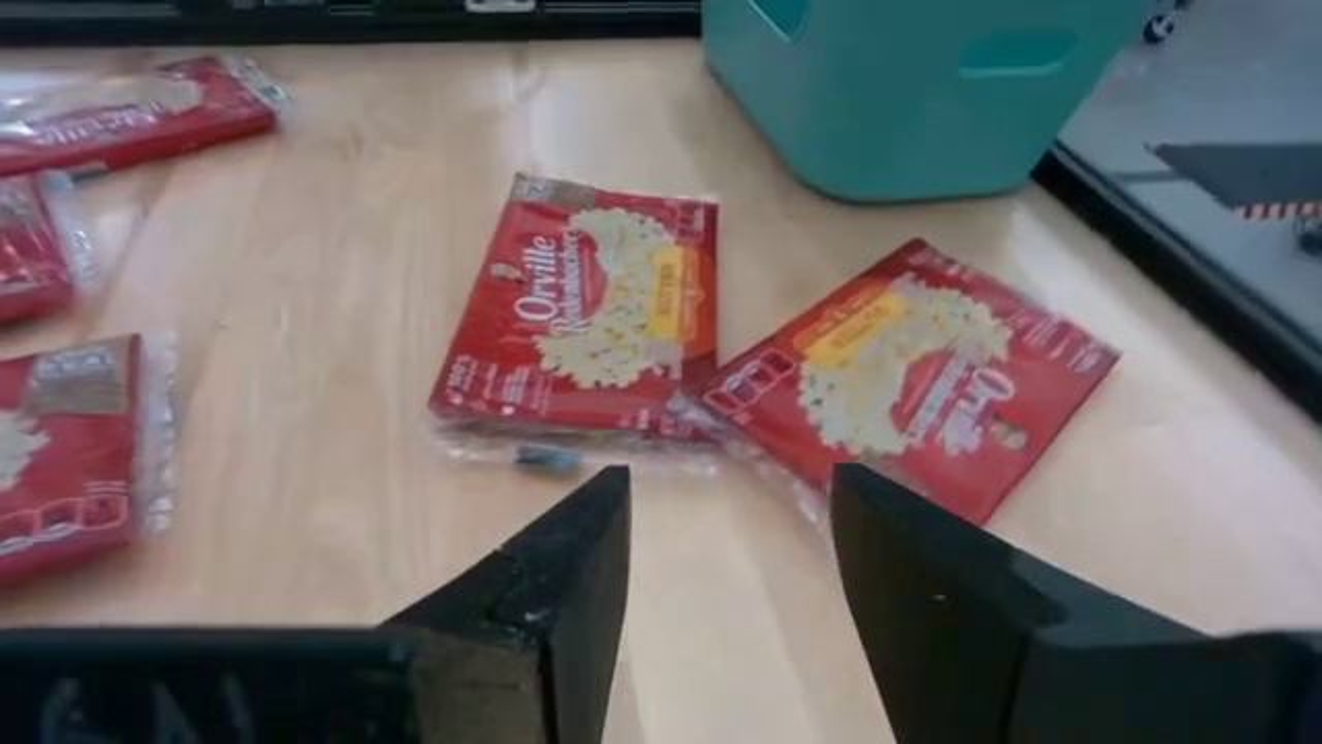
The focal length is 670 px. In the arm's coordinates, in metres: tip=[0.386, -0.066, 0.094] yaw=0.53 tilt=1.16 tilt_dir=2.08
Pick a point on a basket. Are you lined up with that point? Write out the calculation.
Basket: at (909, 104)
Going straight down, the gripper lands at: (686, 717)
Gap right in the image ≈ 0.108 m
Gap up in the image ≈ 0.253 m
Image right, in the arm's axes = (cos(yaw), sin(yaw)) = (cos(0.53), sin(0.53)) = (0.863, 0.506)
Image up, in the arm's axes = (-sin(yaw), cos(yaw)) = (-0.506, 0.863)
Move = gap right · image right + gap up · image up = 0.108 · (0.863, 0.506) + 0.253 · (-0.506, 0.863) = (-0.035, 0.273) m
Goal = tip + move = (0.386, -0.066) + (-0.035, 0.273) = (0.351, 0.207) m
Length of the move = √((-0.035)² + 0.273²) = 0.275 m
Lined up (within 0.02 m)? 0.275 ≥ 0.02, so no
